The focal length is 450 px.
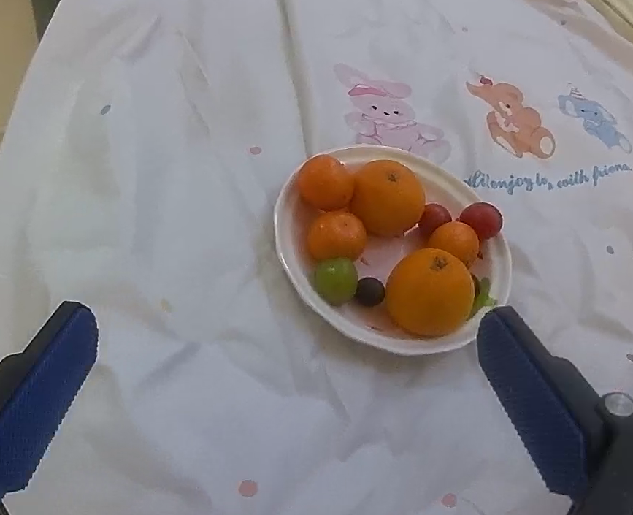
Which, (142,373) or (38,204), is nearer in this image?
(142,373)

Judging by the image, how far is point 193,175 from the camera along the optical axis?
0.35 metres

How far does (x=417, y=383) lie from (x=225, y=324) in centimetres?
13.5

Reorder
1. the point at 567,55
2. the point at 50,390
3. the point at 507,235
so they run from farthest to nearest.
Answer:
1. the point at 567,55
2. the point at 507,235
3. the point at 50,390

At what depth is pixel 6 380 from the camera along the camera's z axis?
0.236 feet

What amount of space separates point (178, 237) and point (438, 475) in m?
0.24

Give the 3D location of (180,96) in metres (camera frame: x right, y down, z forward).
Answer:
(-0.128, -0.149, 0.391)

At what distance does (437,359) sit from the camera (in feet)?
1.02

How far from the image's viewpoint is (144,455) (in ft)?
0.70

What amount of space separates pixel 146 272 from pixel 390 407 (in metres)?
0.18

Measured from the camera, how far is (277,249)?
312mm

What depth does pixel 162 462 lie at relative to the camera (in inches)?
8.42

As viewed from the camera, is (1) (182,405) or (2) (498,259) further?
(2) (498,259)

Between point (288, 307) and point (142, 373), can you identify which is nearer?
point (142, 373)

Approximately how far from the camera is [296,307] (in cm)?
30.6

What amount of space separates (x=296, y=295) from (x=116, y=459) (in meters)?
0.16

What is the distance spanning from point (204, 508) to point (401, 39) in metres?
0.57

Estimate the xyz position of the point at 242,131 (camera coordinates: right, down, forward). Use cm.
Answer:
(-6.6, -11.2, 38.9)

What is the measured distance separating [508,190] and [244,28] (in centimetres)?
35.0

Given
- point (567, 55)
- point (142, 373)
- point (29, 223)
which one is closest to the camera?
point (142, 373)

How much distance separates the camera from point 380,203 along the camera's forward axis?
0.34m

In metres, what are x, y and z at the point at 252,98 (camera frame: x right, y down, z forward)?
(-0.062, -0.154, 0.417)

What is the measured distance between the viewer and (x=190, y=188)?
339 millimetres
